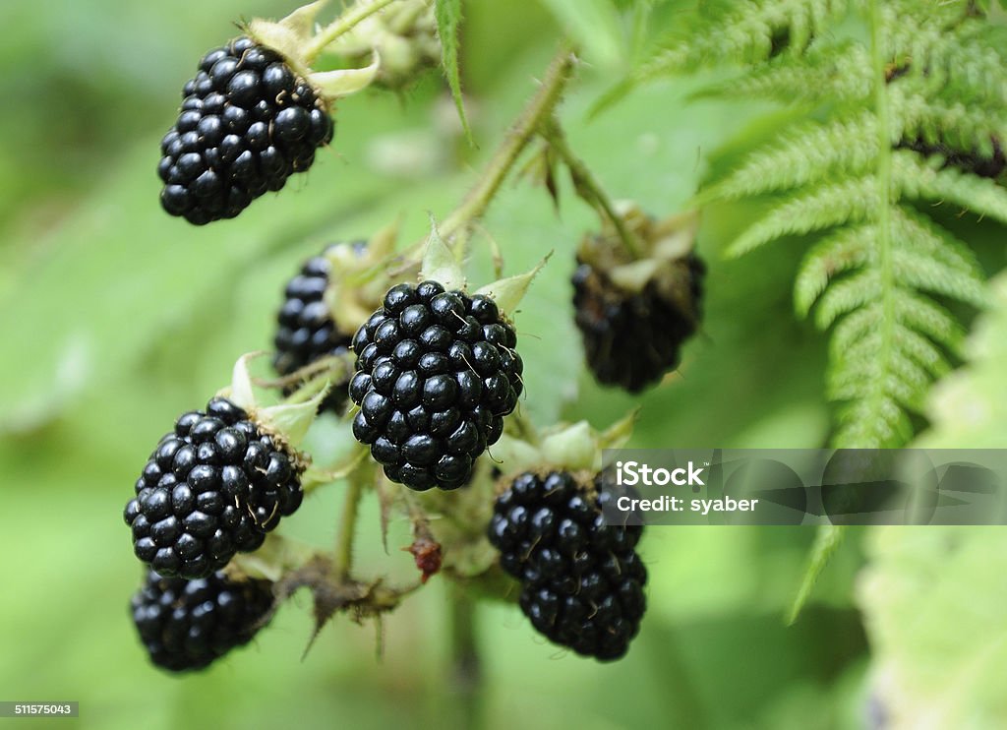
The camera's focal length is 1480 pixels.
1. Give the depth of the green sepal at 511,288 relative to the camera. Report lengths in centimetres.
It's 17.0 cm away.
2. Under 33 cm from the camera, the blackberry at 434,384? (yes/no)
yes
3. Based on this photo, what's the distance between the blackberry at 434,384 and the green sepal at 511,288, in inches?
About 0.9 in.
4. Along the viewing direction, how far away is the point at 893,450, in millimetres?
173 mm or so.
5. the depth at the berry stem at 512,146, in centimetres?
The camera is 18.1 cm from the berry stem at 512,146.
